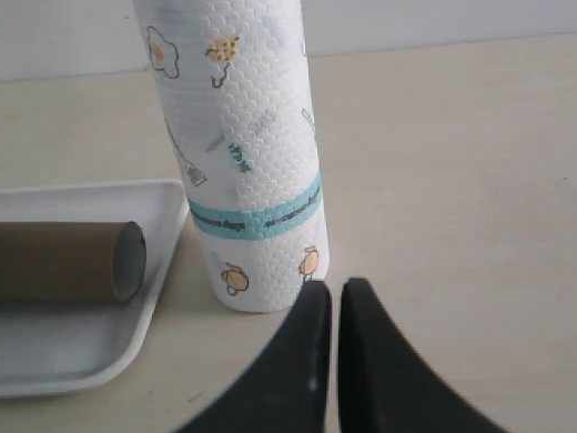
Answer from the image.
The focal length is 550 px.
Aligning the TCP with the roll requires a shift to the left.
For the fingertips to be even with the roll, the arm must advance 16.2 centimetres.
